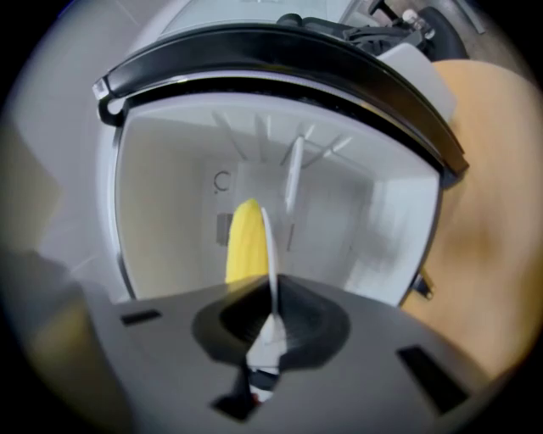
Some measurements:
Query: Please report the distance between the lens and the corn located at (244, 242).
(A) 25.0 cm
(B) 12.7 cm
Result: B
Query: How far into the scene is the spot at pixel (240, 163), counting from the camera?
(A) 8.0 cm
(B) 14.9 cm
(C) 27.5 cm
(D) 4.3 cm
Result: C
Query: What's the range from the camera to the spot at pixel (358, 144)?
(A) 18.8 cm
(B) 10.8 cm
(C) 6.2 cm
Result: B
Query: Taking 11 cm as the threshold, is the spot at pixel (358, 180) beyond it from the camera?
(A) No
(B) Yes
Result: B
